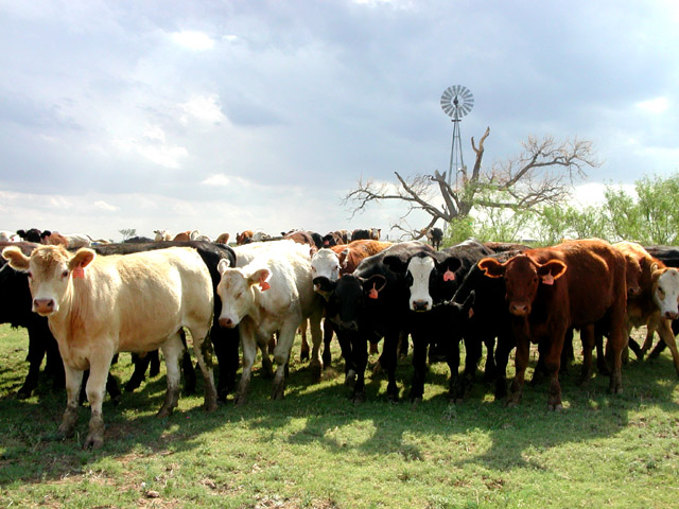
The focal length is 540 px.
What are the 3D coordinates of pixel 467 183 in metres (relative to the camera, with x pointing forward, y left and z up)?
(26.83, -6.32, 3.49)

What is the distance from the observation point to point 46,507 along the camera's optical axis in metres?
4.34

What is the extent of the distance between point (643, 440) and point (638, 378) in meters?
3.27

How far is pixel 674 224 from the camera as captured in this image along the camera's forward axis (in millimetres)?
18359

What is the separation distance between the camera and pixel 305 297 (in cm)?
879

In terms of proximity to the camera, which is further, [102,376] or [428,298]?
[428,298]

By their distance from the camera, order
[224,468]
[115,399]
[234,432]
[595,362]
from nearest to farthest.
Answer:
1. [224,468]
2. [234,432]
3. [115,399]
4. [595,362]

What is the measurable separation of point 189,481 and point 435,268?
456 centimetres

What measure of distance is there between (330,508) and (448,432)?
2217mm

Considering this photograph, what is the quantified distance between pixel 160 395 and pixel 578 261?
21.3ft

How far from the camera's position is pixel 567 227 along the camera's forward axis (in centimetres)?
2059

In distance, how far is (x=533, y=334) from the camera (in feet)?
24.2

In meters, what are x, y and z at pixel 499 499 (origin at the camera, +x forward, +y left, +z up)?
(4.51, -1.33, -2.04)

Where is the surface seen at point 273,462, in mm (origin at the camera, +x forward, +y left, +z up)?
(5297, 647, -2034)

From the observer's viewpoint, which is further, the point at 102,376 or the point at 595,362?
the point at 595,362

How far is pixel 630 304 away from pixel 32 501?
9.11 metres

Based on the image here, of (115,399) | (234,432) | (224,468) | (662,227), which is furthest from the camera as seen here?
(662,227)

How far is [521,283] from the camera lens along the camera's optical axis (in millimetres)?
6930

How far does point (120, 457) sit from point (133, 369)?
4186 millimetres

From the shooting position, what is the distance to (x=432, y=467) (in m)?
5.20

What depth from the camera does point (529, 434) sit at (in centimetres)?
610

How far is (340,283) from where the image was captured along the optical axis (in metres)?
7.89

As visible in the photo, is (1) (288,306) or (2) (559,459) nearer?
(2) (559,459)
